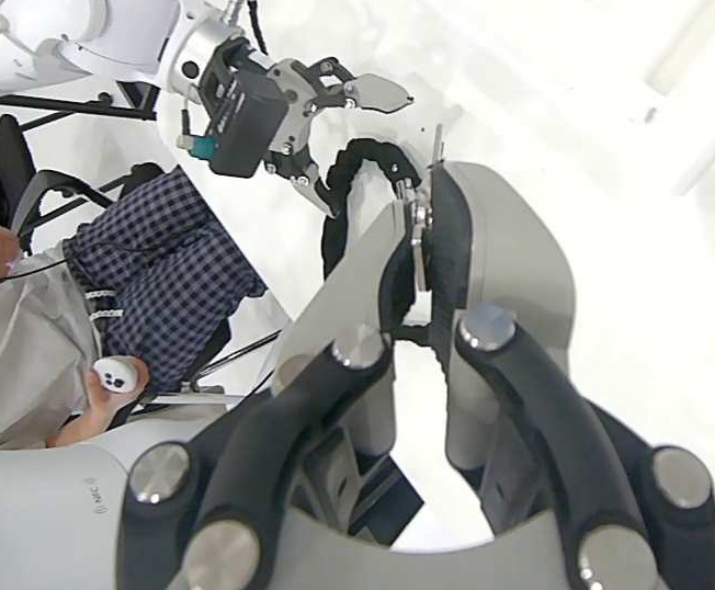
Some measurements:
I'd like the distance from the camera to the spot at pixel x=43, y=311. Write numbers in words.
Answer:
One hundred eight centimetres.
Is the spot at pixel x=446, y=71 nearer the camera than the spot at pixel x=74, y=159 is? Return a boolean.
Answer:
True
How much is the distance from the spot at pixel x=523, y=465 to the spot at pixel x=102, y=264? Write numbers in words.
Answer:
One hundred fourteen centimetres.
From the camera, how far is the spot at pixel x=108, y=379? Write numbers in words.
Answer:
One hundred two centimetres.
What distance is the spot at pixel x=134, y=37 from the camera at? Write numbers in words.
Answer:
Forty-one centimetres.
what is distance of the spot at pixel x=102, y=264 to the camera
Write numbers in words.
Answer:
One hundred ten centimetres.
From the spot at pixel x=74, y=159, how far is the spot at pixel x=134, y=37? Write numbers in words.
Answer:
Two hundred thirty-seven centimetres.
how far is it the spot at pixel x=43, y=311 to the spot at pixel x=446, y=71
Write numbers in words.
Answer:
Ninety-four centimetres.
